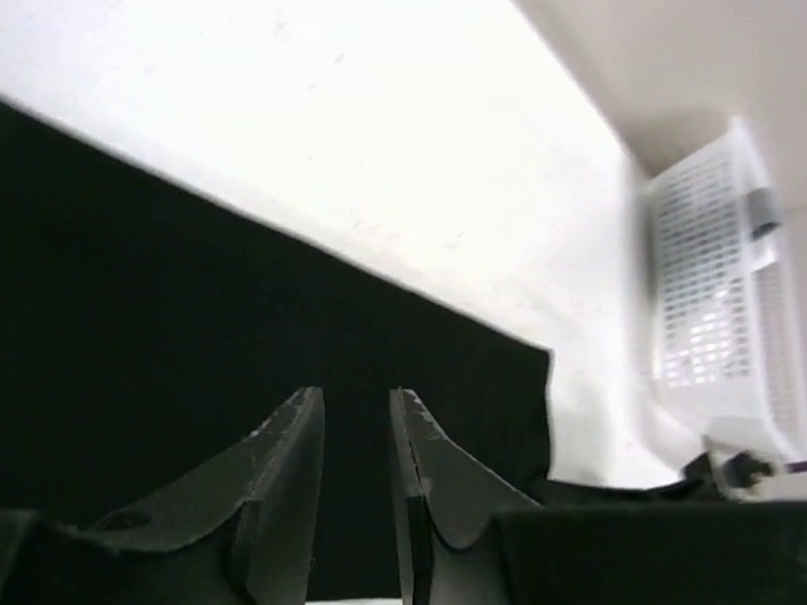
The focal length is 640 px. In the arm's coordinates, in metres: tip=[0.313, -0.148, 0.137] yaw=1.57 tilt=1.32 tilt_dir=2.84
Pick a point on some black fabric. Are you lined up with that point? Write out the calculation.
Black fabric: at (83, 328)
Going straight down, the gripper lands at: (107, 445)
Error right in the image ≈ -0.015 m
Error up in the image ≈ 0.040 m
Image right, in the arm's axes = (cos(yaw), sin(yaw)) = (cos(1.57), sin(1.57)) = (0.001, 1.000)
Image up, in the arm's axes = (-sin(yaw), cos(yaw)) = (-1.000, 0.001)
Move = error right * image right + error up * image up = -0.015 * (0.001, 1.000) + 0.040 * (-1.000, 0.001) = (-0.040, -0.015) m
Goal = tip + move = (0.313, -0.148) + (-0.040, -0.015) = (0.273, -0.163) m
Distance to move = sqrt((-0.040)^2 + (-0.015)^2) = 0.043 m
Lined up (within 0.02 m)? 0.043 >= 0.02, so no
